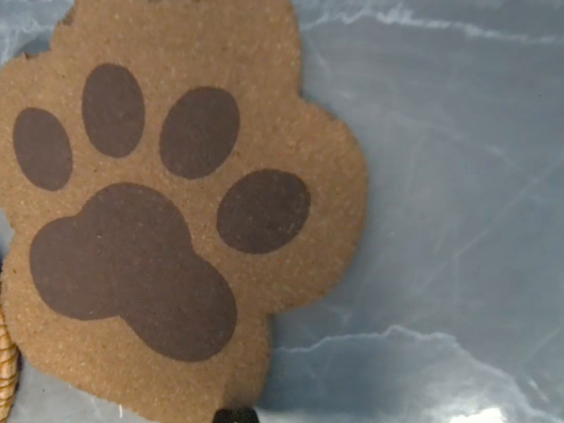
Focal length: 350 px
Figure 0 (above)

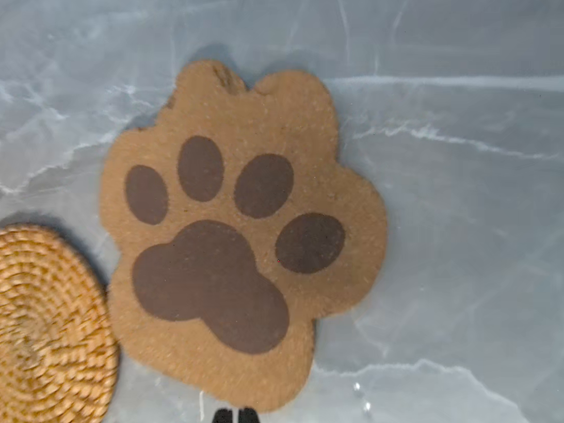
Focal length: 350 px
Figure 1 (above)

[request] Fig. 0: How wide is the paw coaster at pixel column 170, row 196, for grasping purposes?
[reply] 115 millimeters
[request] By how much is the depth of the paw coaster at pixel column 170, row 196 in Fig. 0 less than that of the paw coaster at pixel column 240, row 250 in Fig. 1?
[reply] 37 millimeters
